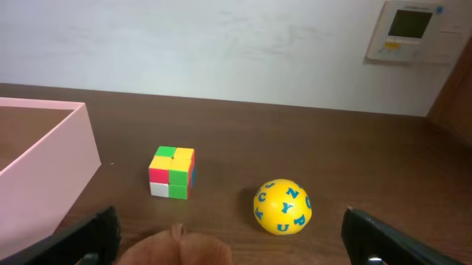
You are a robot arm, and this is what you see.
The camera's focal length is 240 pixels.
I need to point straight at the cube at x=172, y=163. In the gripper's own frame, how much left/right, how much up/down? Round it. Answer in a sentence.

Shift 8 cm to the left and 9 cm down.

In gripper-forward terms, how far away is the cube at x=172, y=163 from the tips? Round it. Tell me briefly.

Around 19 cm forward.

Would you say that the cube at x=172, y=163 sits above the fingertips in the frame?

Yes.

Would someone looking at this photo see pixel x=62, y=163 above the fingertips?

Yes.

